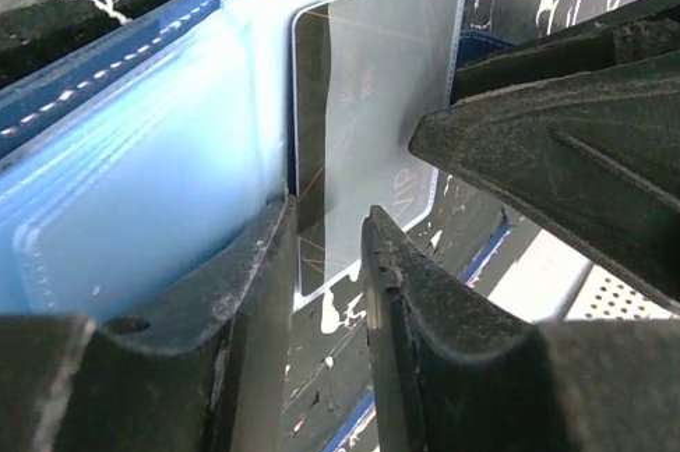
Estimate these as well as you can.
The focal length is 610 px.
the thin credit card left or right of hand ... Right.
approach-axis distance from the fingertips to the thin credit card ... 22 millimeters.
